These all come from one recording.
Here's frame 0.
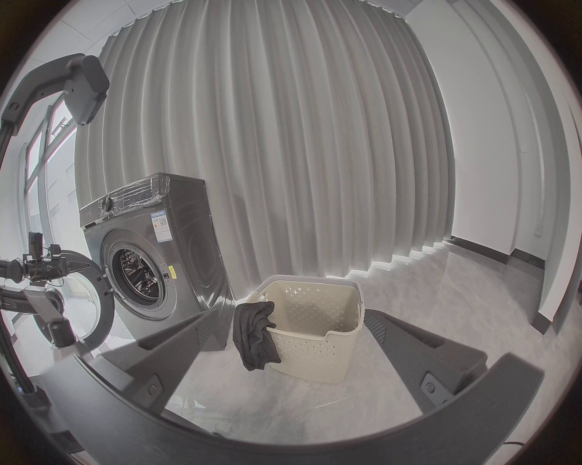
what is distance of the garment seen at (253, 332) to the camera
~15.8 inches
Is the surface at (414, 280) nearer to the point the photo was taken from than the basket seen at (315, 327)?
No
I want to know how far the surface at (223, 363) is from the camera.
~22.2 inches
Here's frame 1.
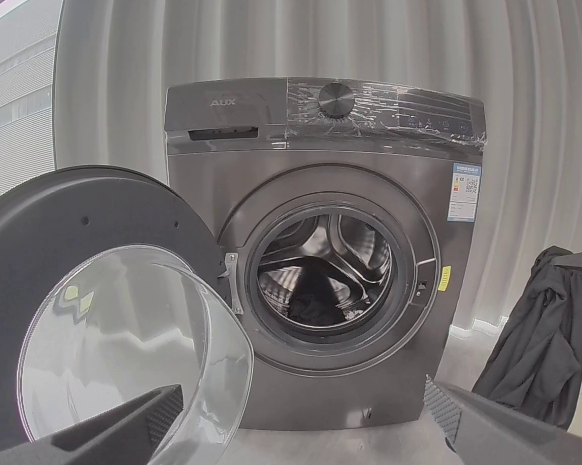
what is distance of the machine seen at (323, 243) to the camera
~30.8 inches
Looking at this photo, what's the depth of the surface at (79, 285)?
~7.6 inches
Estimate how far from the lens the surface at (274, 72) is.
~30.7 inches
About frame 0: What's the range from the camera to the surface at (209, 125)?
~29.4 inches
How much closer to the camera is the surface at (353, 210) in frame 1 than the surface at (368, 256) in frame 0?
25.8 inches
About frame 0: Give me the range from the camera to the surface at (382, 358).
~19.5 inches
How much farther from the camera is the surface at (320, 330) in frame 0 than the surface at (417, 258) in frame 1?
7.2 inches
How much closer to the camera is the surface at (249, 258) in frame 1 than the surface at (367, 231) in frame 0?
22.7 inches
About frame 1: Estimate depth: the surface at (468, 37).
~27.5 inches
